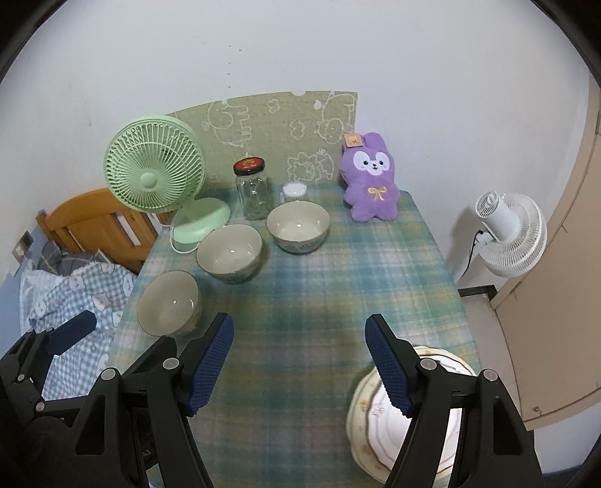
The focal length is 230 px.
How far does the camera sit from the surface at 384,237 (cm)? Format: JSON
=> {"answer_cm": 49.5}
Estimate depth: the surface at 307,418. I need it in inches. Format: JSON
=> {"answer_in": 10.5}
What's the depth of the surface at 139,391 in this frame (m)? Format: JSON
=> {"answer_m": 0.060}
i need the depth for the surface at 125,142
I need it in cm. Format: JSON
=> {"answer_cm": 28.0}
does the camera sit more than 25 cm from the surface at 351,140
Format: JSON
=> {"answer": true}
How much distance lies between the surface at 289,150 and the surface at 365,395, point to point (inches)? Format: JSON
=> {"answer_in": 22.0}
